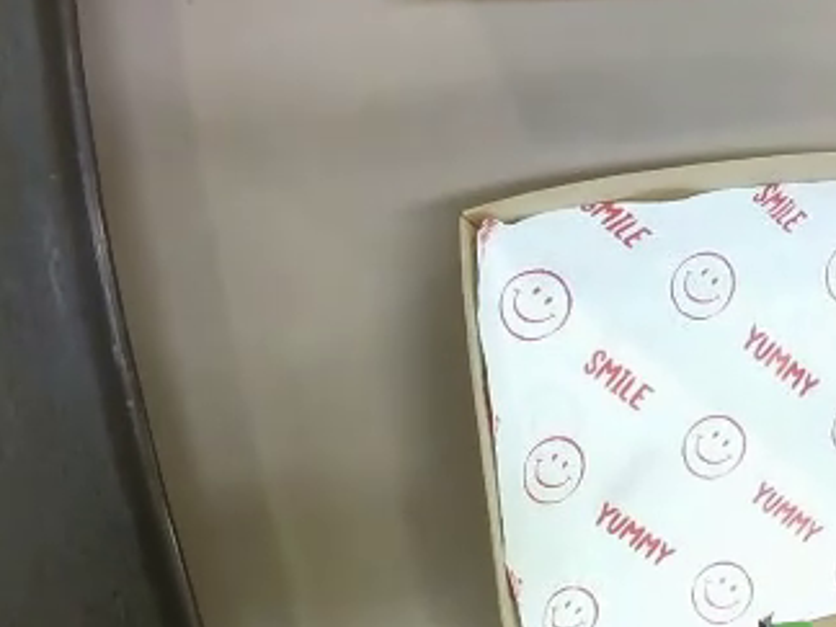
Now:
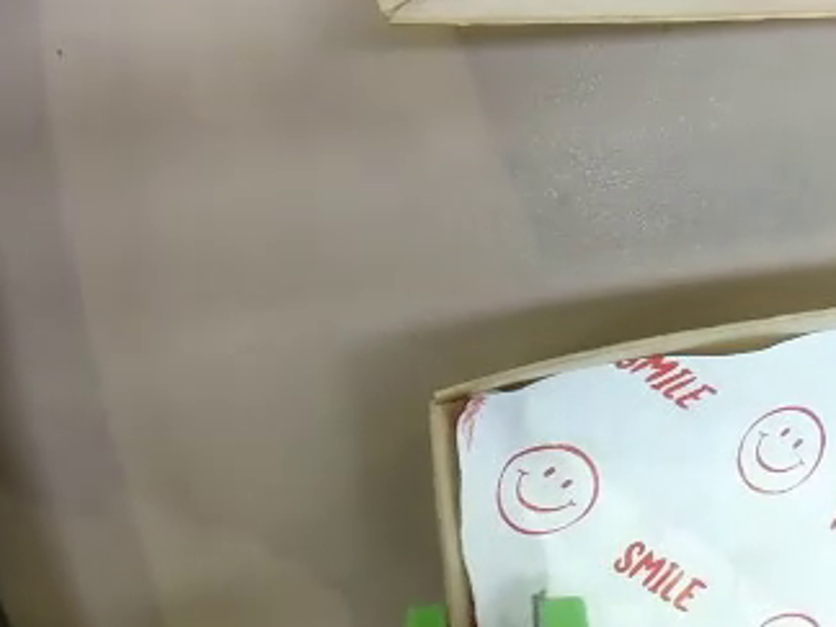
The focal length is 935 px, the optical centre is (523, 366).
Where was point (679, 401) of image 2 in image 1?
[626, 240]
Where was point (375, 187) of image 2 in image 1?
[415, 95]
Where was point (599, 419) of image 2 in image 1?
[570, 251]
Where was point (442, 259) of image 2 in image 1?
[461, 145]
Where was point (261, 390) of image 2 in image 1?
[332, 239]
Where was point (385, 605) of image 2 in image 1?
[417, 403]
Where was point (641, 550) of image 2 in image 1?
[603, 357]
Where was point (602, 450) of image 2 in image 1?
[573, 275]
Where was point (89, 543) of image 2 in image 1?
[193, 360]
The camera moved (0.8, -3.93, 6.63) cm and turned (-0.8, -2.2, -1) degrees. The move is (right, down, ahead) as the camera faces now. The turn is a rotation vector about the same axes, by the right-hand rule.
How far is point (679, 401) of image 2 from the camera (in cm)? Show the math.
Same point in image 1: (626, 240)
Lens distortion: small
Without the rotation = (626, 240) rotated by (0.8, 2.2, 1) degrees = (665, 228)
Disparity in y = 228 - 401 = -173 px
Pixels from centre = 228 - 366 = -138 px
Depth = (focal length × move down - pixels from centre × move ahead) / disparity = (935 × (-3.93) - (-138) × 6.63) / (-173) = (-3674.55 - (-914.94)) / (-173) = -2759.61 / (-173) = 16.0 cm
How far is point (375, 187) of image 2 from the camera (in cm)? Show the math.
Same point in image 1: (415, 95)
Lens distortion: too large to triangulate
Depth by eye ≈ 15.3 cm
